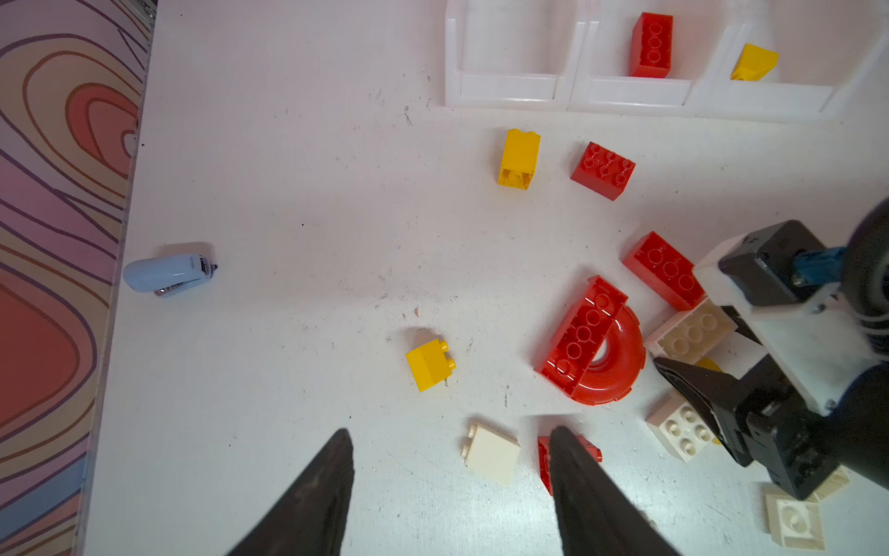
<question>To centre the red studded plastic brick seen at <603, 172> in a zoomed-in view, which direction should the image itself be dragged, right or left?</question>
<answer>Left</answer>
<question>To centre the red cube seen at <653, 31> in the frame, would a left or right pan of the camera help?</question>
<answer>Right</answer>
